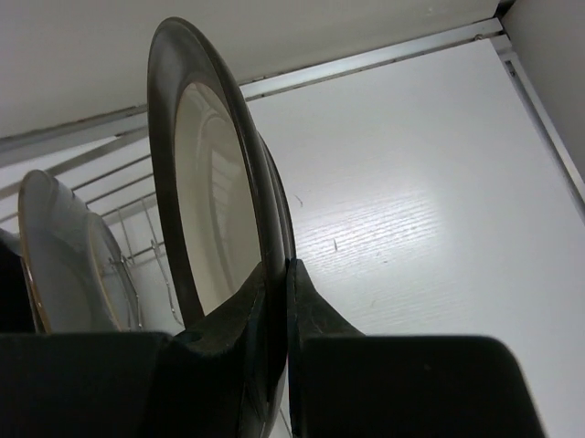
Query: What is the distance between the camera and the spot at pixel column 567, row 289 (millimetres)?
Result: 379 mm from the camera.
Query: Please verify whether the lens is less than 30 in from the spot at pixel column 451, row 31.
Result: yes
